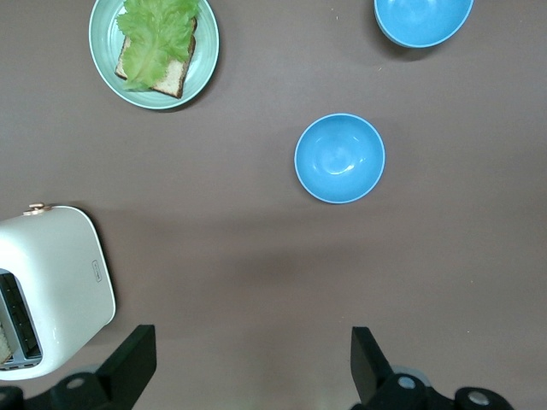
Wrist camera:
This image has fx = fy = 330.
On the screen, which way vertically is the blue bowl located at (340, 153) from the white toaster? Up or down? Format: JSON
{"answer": "up"}
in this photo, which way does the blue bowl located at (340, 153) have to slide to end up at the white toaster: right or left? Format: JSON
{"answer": "left"}
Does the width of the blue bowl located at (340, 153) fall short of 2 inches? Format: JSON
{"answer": false}
